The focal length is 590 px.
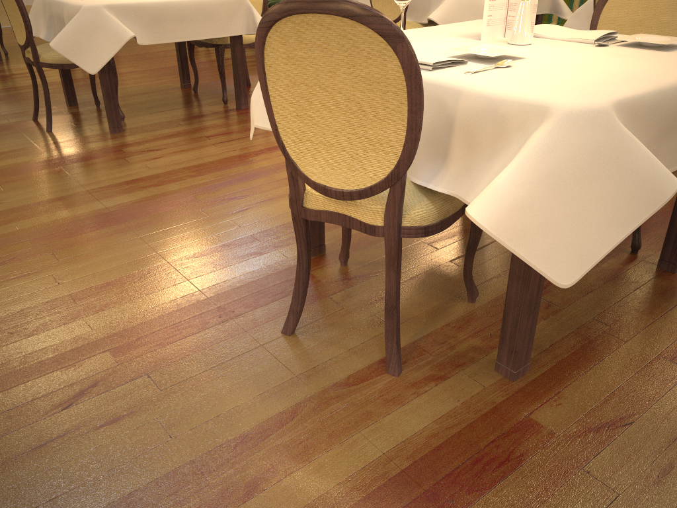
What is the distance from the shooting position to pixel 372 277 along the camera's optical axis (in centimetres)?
208

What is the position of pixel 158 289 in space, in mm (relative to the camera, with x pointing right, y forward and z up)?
(-621, 2022, -122)

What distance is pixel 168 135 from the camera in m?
3.65

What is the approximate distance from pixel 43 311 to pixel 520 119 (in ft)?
5.16

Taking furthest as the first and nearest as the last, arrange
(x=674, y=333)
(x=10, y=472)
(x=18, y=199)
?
1. (x=18, y=199)
2. (x=674, y=333)
3. (x=10, y=472)

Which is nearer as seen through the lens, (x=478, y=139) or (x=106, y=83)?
(x=478, y=139)

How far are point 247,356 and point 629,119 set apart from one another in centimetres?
115

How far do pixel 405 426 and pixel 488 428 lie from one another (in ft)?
0.66

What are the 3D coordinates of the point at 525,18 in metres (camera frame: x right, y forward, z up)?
(0.58, 1.82, 0.73)

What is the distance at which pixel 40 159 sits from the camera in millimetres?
3273

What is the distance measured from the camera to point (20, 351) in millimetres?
1722

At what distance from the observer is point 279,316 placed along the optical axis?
1867 millimetres

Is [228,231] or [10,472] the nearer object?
[10,472]

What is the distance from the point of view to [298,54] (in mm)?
1333

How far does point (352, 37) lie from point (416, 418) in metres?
0.91

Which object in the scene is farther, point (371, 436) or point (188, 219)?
point (188, 219)

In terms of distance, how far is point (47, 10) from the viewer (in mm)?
3873

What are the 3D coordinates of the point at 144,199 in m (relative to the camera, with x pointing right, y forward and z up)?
(-0.91, 2.74, 0.25)

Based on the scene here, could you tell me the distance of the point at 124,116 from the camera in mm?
3949

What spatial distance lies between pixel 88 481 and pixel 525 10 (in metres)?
1.77

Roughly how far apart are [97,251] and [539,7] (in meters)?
4.07

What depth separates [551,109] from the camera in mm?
1202

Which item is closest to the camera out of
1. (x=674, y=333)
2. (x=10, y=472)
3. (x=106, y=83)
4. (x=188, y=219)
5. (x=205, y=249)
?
(x=10, y=472)
